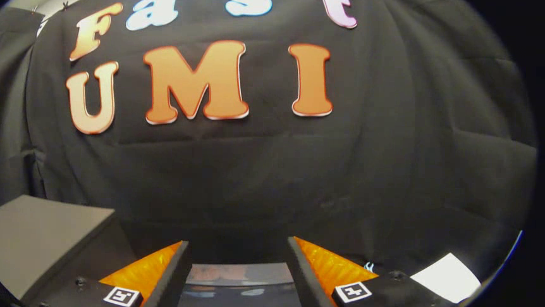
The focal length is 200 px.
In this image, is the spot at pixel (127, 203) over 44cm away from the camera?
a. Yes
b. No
a.
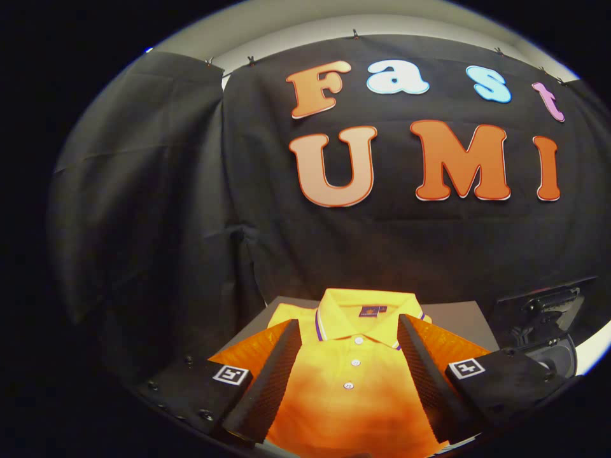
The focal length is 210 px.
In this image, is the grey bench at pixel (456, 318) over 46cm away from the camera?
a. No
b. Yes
a.
